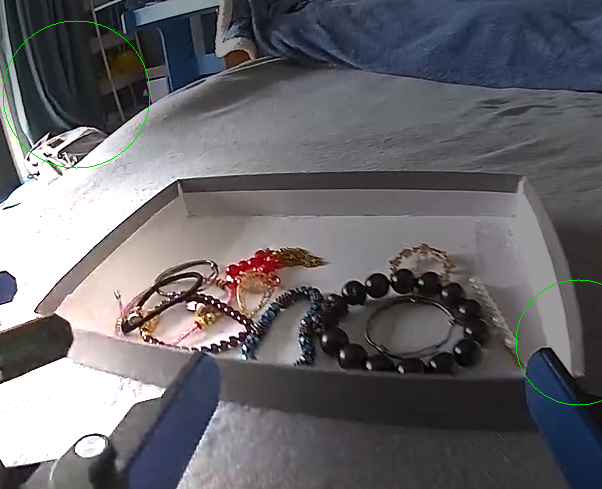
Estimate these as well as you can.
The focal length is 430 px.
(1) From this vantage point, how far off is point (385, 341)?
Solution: 21.5 centimetres
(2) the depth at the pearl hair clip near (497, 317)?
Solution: 20.5 centimetres
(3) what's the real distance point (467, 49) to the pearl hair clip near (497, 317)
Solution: 78.7 centimetres
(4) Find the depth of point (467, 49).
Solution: 80.0 centimetres
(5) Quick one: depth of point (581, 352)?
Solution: 13.9 centimetres
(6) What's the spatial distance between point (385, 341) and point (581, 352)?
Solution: 10.0 centimetres
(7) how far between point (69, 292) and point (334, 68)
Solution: 87.9 centimetres
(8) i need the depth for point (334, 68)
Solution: 97.4 centimetres
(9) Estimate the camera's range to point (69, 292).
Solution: 25.5 centimetres
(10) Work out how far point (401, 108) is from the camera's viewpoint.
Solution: 60.3 centimetres
